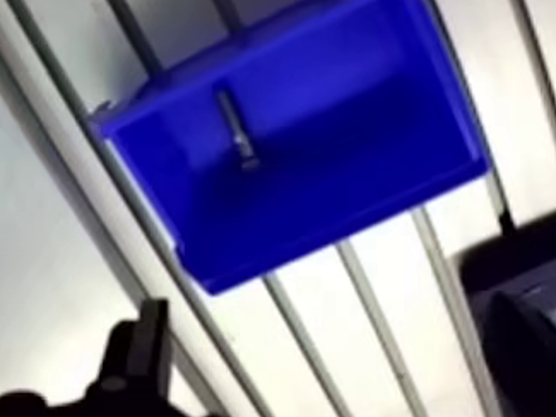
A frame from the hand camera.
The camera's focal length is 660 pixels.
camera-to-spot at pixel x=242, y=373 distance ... 17.3 in
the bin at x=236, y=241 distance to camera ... 13.5 in
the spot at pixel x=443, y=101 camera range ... 13.2 in
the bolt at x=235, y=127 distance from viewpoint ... 13.9 in
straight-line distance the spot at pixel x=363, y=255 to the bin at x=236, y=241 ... 3.7 in
